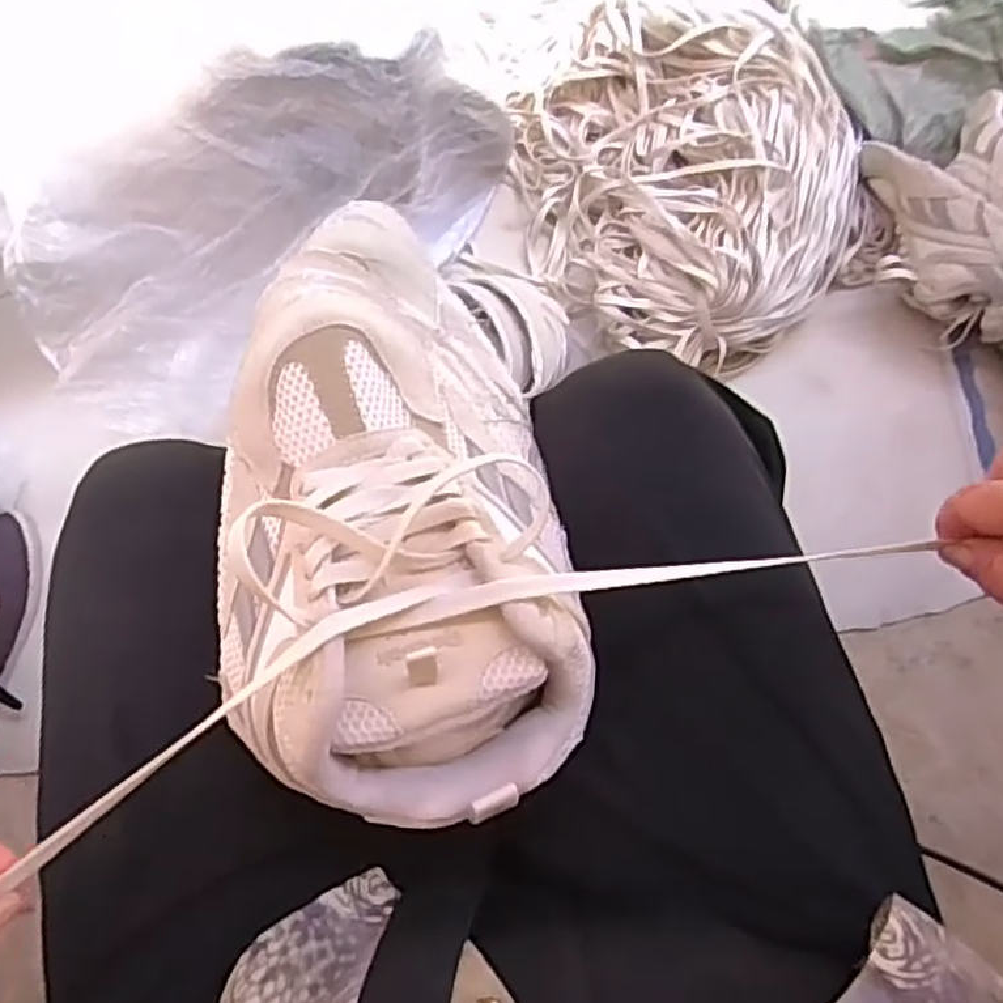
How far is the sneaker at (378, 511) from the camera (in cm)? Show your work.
Edge pixels: (393, 209), (393, 827)
Physical size across the view ≈ 26.3 cm
Size in the image = 827 − 209 = 618 px
Focal length ≈ 860 px
Distance = focal length × physical size ÷ size in the image = 860 × 26.3 ÷ 618 = 36.6 cm
